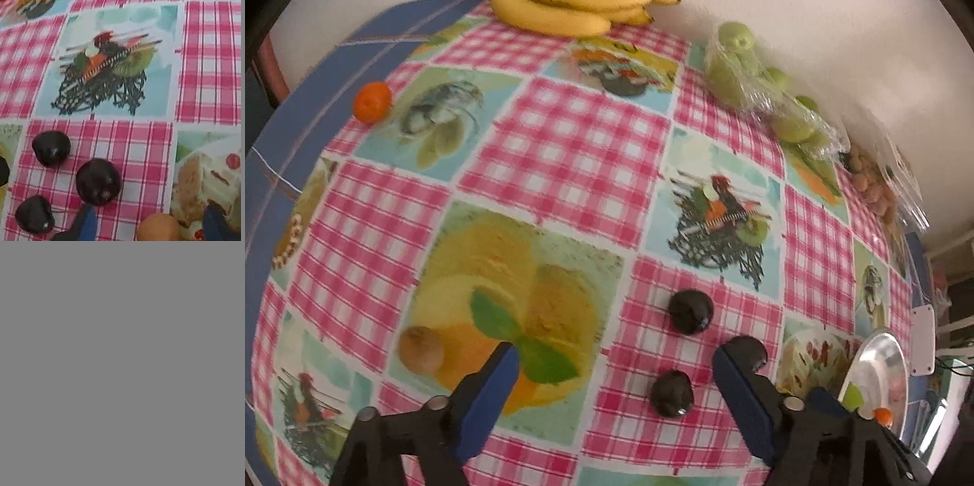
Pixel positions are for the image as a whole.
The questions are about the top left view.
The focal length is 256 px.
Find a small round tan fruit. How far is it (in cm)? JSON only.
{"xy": [158, 233], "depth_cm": 12.9}
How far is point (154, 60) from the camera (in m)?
0.19
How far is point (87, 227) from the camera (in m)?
0.10
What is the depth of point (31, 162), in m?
0.19
